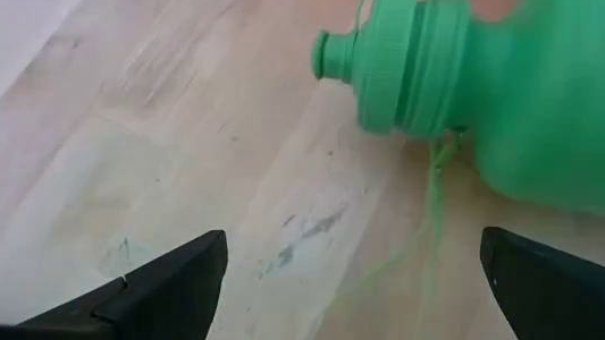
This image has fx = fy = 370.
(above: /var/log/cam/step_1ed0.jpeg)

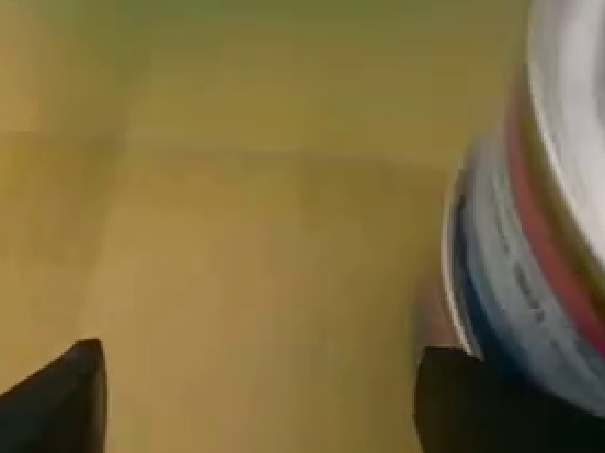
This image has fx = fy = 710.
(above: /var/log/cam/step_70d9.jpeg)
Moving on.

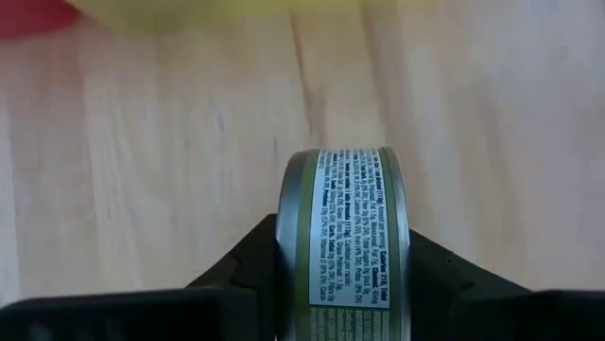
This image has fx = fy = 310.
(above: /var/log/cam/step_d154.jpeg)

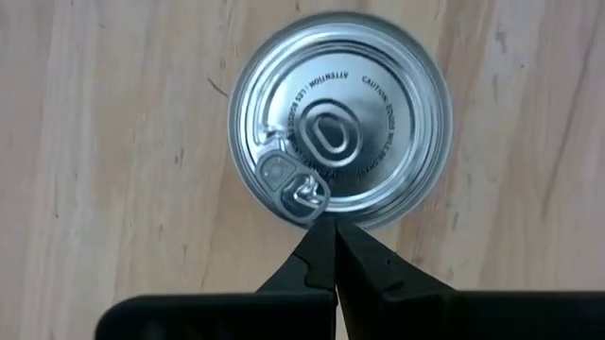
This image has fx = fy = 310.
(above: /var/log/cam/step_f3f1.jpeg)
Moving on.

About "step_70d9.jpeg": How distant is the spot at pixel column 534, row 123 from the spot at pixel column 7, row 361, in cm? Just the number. 11.6
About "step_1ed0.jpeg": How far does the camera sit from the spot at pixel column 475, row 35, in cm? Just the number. 10.7
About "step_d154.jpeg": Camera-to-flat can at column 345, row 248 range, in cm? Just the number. 7.5
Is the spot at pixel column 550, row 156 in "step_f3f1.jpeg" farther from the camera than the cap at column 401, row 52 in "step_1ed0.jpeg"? yes
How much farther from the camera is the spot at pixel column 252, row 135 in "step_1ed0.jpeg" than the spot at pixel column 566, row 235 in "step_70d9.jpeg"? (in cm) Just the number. 8.3
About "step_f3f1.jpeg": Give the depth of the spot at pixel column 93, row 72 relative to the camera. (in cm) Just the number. 14.8
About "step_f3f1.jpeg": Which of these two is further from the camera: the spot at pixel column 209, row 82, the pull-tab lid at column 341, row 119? spot at pixel column 209, row 82
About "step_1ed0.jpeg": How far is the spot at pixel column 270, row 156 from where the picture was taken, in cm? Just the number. 15.8
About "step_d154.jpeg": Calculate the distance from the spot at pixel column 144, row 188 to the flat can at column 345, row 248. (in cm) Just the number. 15.8
